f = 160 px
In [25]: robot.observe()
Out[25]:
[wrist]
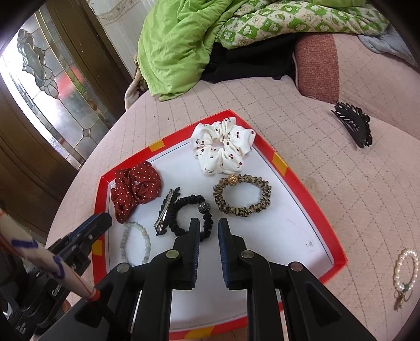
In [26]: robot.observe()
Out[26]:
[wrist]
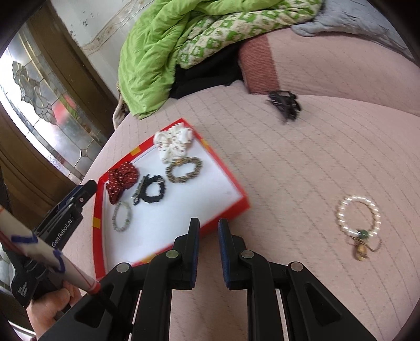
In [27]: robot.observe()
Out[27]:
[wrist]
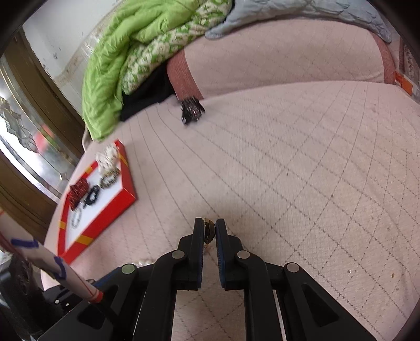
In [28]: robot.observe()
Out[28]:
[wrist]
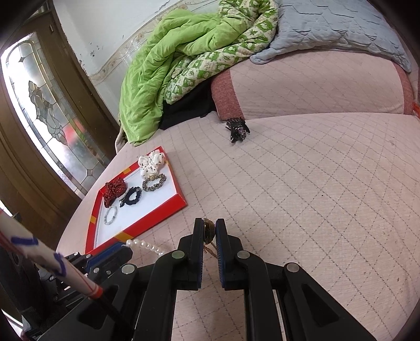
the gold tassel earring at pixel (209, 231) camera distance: 12.2 cm
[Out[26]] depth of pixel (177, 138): 29.0 cm
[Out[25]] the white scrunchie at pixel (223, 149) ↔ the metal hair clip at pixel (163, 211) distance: 10.5 cm
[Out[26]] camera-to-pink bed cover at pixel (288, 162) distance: 22.1 cm
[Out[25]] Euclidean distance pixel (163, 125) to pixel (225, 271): 33.0 cm
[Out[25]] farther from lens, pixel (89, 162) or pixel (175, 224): pixel (89, 162)
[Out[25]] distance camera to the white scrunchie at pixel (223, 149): 19.3 cm
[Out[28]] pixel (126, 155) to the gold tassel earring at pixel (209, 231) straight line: 64.1 cm
